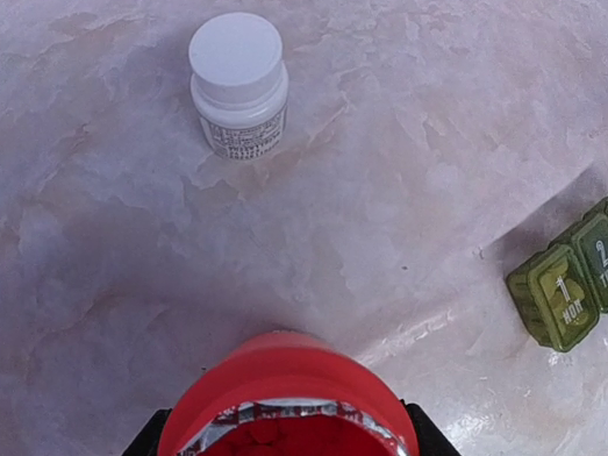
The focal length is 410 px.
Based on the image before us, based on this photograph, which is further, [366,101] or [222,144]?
[366,101]

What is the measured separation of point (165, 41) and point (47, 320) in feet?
0.457

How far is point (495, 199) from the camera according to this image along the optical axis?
177 mm

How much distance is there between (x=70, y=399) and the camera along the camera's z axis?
0.141m

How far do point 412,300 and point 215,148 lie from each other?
0.101 m

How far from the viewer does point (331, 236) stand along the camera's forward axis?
166mm

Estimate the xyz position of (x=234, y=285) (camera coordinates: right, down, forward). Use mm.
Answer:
(-27, 23, 158)

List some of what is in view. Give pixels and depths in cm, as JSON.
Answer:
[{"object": "white bottle", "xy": [238, 83], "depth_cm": 11.2}, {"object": "containers", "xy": [585, 282], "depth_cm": 14.7}]

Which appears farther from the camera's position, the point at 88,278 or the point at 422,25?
the point at 422,25

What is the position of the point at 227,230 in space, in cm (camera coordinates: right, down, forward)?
(-3.1, 0.1, 16.2)

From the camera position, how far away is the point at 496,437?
0.511ft

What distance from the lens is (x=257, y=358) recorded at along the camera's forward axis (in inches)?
2.72

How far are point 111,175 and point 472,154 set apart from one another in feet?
0.535

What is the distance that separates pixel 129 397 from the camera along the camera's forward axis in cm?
14.5

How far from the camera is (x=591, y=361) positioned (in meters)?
0.167

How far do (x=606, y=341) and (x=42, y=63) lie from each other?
1.068 ft

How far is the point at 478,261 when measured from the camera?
0.558 feet
